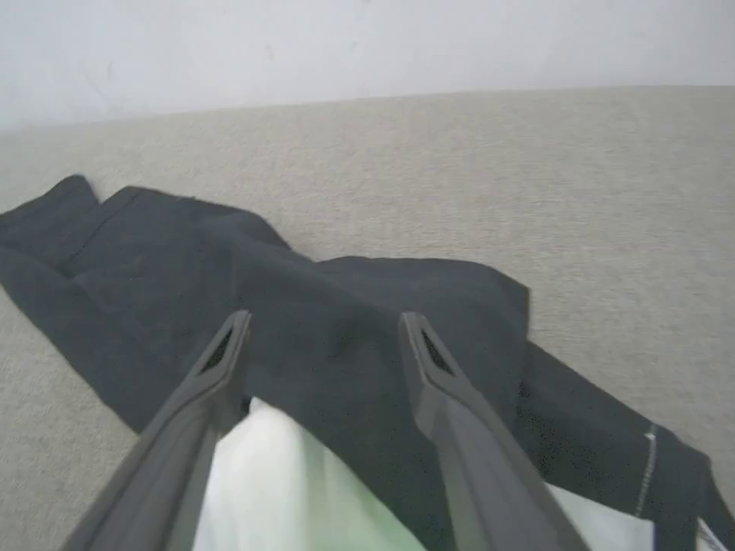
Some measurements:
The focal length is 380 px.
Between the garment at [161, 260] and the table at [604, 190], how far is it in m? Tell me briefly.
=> Around 0.307 m, point to point.
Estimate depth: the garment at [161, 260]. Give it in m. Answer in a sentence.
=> The camera is 0.234 m from the garment at [161, 260].
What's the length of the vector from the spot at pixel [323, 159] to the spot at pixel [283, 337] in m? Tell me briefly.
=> Around 0.176 m.
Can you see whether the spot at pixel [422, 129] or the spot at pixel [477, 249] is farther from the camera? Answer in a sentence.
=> It's the spot at pixel [422, 129].
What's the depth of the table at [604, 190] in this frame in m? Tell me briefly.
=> Looks like 0.278 m.
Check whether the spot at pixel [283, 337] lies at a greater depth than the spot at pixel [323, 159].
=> No
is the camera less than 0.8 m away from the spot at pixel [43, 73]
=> Yes
